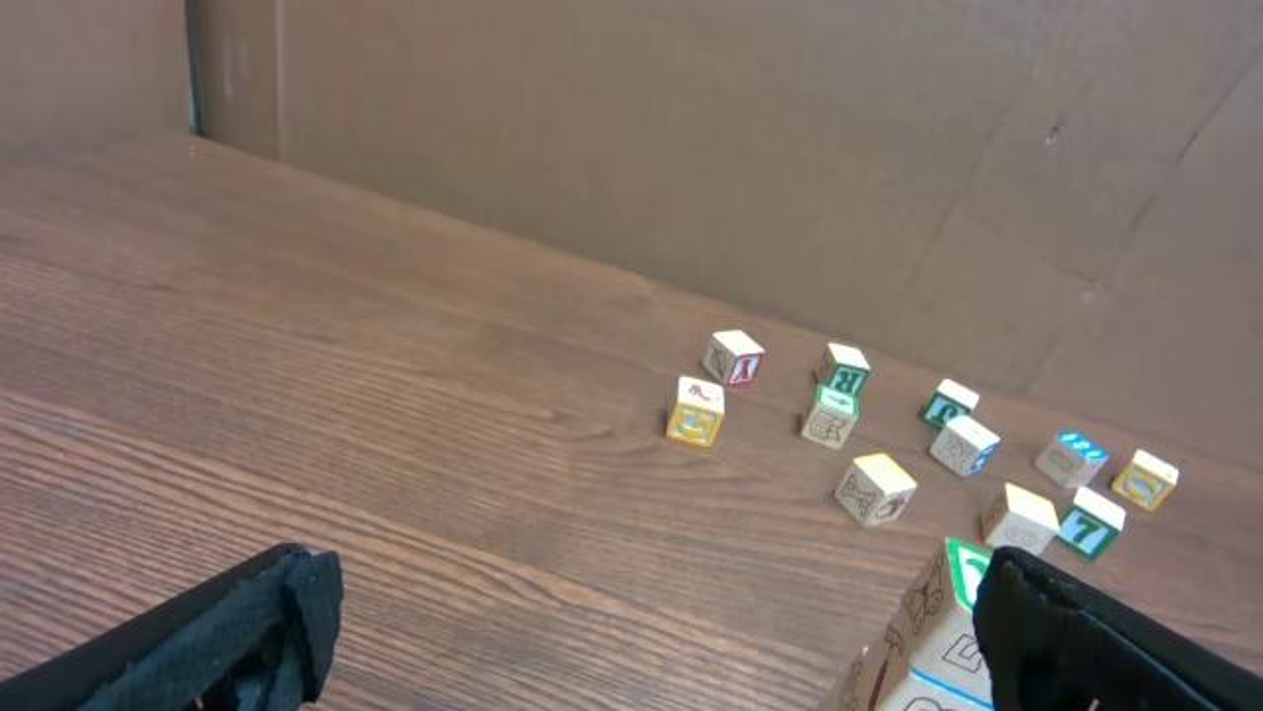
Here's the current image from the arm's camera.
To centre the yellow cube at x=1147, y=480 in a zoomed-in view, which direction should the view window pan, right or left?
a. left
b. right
b
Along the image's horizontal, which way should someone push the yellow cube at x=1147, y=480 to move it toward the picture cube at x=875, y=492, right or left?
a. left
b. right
a
